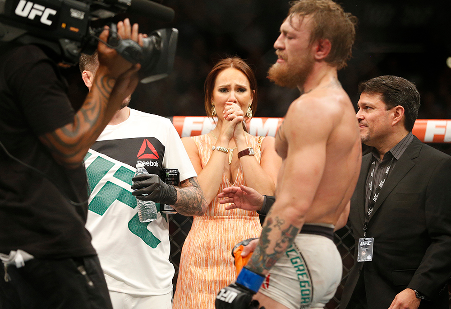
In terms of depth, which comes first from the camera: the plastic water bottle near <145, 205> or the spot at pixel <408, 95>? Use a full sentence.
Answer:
Comparing the plastic water bottle near <145, 205> and the spot at pixel <408, 95>, the smaller distance from the camera belongs to the plastic water bottle near <145, 205>.
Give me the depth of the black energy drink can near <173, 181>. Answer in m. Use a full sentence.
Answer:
In this image, the depth of the black energy drink can near <173, 181> is roughly 2.29 m.
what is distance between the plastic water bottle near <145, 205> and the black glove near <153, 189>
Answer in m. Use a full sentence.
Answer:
The distance of the plastic water bottle near <145, 205> from the black glove near <153, 189> is about 0.11 m.
